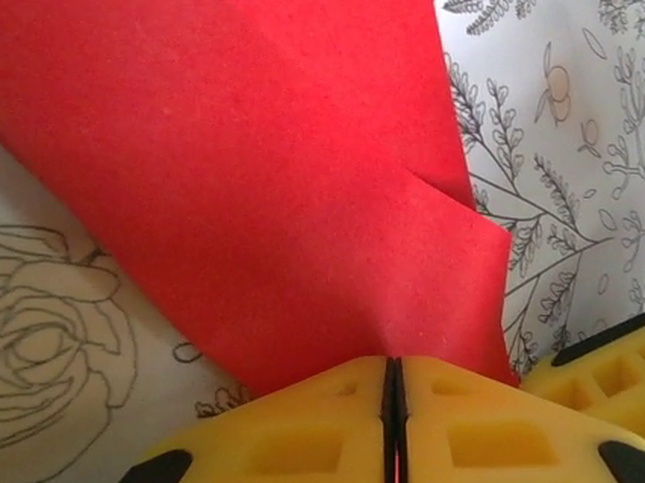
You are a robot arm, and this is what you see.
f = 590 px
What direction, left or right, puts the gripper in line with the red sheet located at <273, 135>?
Left.

